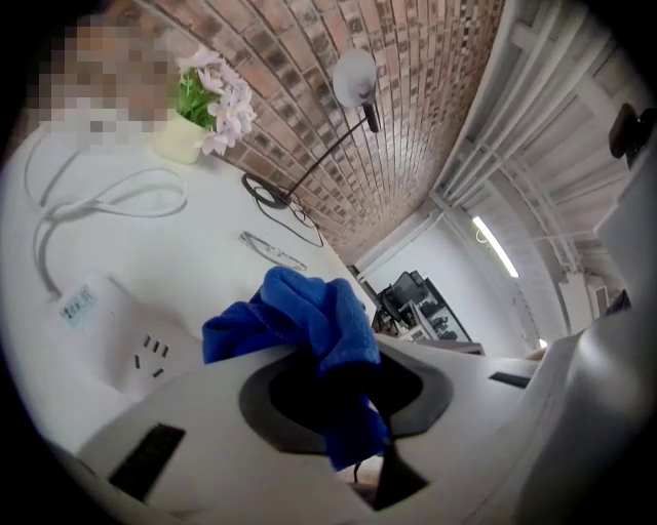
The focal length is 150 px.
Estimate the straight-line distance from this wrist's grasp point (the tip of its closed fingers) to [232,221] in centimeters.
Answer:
26.1

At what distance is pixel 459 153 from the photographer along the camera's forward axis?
1.600 metres

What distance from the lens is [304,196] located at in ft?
2.364

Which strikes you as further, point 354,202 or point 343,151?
point 354,202

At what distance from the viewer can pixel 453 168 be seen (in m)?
2.029

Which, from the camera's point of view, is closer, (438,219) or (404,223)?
(438,219)

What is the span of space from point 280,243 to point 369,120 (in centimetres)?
50.5

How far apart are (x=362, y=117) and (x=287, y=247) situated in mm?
603

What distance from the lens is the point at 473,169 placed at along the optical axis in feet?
4.723

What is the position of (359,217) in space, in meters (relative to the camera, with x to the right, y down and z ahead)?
(0.177, -0.369, 1.473)

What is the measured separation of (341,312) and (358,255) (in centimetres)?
326.4

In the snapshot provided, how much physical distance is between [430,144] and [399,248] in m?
2.570

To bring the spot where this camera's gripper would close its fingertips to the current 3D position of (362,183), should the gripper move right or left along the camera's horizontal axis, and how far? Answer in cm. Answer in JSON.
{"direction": "right", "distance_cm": 13.1}

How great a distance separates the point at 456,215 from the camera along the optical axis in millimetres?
2601

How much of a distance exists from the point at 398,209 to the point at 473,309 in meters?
3.113

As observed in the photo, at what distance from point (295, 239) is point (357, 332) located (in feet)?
1.218

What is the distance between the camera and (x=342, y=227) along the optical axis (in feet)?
4.511

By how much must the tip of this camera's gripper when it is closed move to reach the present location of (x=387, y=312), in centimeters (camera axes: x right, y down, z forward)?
(73.8, 86.8, 226.8)

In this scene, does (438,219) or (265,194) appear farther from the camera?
(438,219)

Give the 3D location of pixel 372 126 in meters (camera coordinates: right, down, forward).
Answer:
(0.110, -0.469, 0.458)

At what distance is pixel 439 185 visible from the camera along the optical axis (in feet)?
8.399

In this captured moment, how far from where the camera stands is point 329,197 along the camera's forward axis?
0.864 meters

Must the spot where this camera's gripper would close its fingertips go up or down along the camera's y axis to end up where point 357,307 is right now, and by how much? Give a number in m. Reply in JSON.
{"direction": "up", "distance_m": 0.022}

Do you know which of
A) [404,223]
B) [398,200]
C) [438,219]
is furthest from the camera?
[404,223]

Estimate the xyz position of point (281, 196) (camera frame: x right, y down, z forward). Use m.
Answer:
(-0.209, -0.208, 0.501)

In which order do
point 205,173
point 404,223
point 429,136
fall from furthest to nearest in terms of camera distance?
point 404,223, point 429,136, point 205,173

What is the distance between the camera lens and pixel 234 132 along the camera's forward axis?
20.9 cm
